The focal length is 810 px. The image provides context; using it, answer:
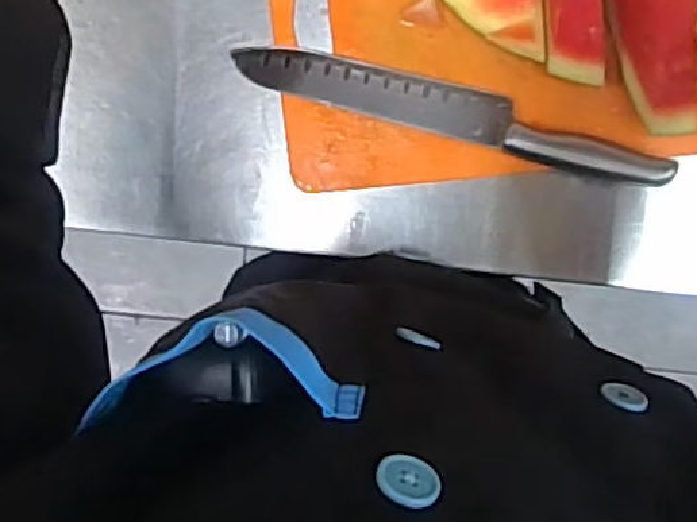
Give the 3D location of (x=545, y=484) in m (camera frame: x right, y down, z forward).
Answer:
(0.064, 0.072, 0.256)

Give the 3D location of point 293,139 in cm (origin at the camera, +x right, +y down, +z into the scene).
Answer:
(-3.3, -7.6, 51.6)

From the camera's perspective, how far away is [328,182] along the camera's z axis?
0.517 meters

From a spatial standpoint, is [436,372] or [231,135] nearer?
[436,372]

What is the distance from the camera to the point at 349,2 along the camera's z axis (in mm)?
505

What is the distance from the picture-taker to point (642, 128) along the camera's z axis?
19.51 inches

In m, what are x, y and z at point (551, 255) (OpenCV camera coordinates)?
(0.132, -0.003, 0.520)

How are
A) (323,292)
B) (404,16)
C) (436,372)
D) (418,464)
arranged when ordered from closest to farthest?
(418,464), (436,372), (323,292), (404,16)

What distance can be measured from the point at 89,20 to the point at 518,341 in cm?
33.7

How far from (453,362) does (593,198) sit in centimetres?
23.7

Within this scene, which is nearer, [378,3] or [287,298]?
[287,298]

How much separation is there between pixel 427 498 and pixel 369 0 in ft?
1.170

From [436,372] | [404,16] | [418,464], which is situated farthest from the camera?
[404,16]

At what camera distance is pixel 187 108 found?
1.717 feet

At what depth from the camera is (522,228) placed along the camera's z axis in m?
0.518

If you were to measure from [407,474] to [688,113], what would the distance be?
334mm

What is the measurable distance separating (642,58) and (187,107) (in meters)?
0.276

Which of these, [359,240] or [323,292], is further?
[359,240]

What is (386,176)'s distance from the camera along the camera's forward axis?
51.3 centimetres

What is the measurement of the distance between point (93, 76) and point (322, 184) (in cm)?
15.6

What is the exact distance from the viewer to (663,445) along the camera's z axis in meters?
0.308

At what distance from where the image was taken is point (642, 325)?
133.0 cm

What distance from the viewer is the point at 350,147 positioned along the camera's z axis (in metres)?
0.513
